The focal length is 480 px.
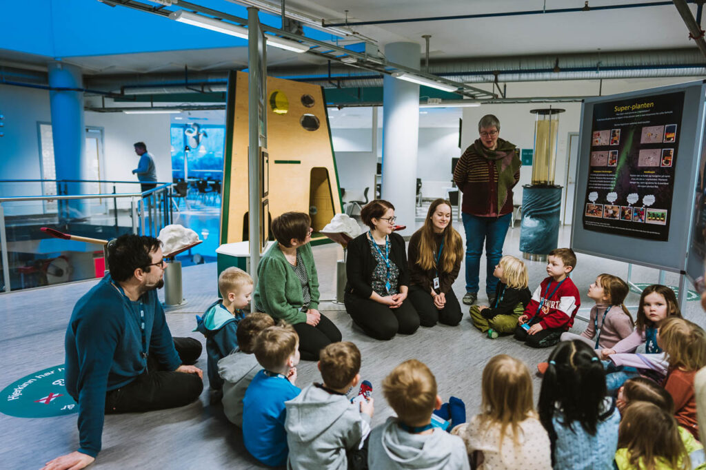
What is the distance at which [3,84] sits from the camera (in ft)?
40.8

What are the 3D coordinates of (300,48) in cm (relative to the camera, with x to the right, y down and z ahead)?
(-58, -206, 533)

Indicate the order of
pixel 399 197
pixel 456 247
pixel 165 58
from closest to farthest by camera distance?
pixel 456 247
pixel 399 197
pixel 165 58

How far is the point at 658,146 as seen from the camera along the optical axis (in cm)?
372

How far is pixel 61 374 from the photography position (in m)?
3.36

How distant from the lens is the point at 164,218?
8.44m

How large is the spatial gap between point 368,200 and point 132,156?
341 inches

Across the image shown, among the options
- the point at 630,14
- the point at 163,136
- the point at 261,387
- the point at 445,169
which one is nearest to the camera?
the point at 261,387

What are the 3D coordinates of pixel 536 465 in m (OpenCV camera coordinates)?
(0.67, 0.84, 1.76)

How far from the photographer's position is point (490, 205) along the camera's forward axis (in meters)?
4.88

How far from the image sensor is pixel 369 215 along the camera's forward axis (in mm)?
4180

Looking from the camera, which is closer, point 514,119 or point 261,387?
point 261,387

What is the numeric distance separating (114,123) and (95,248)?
10176 millimetres

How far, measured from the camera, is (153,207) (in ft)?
24.2

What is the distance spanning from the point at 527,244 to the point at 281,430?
6380mm

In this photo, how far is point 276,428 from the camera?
228cm

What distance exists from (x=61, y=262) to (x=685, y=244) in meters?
7.89

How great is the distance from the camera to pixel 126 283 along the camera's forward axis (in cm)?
252

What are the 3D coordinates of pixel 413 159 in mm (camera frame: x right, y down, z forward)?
(1138, -1424, 9102)

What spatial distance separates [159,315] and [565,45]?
904 centimetres

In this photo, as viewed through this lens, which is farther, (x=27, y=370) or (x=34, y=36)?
(x=34, y=36)

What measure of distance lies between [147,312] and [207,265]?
14.7ft

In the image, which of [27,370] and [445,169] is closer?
[27,370]
